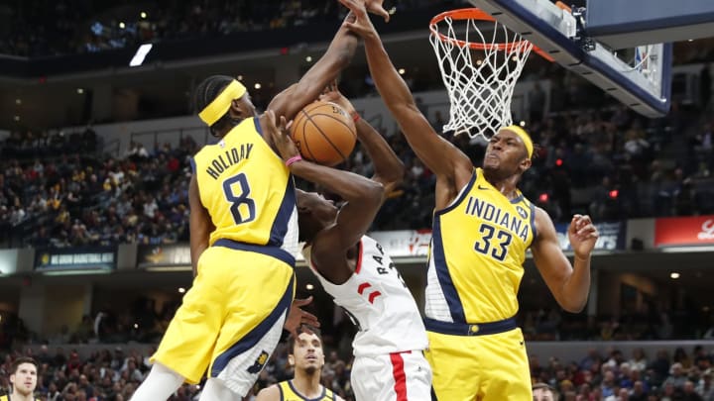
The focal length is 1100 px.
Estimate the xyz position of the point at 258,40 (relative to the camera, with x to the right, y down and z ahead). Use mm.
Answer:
(-2472, -4025, 27469)

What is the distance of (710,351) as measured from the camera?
16.2 meters

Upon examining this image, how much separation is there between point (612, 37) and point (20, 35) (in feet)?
94.5

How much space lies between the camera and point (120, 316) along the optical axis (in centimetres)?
2748

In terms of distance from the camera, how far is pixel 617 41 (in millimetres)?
6285

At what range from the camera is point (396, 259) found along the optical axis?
2059 centimetres

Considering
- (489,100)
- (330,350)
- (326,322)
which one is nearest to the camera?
(489,100)

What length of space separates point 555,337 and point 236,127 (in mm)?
14367

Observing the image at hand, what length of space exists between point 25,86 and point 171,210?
9.99 meters

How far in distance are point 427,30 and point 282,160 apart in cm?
2045

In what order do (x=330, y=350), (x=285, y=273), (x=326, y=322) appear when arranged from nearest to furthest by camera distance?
(x=285, y=273), (x=330, y=350), (x=326, y=322)

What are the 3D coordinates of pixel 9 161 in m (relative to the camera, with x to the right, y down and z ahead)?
(-9.35, -1.04, 29.50)

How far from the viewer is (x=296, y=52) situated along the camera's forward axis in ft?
88.1

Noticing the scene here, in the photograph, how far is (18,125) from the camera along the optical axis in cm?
3494

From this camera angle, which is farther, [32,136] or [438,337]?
[32,136]

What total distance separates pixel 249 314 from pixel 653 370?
11918mm

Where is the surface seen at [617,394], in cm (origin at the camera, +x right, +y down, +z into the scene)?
(334, 249, 1407)

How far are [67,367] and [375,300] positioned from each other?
18496 mm

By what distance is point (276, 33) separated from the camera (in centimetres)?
2716

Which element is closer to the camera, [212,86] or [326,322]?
[212,86]

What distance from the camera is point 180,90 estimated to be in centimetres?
3197

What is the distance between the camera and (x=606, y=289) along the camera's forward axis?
2131cm

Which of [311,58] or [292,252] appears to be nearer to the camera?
[292,252]
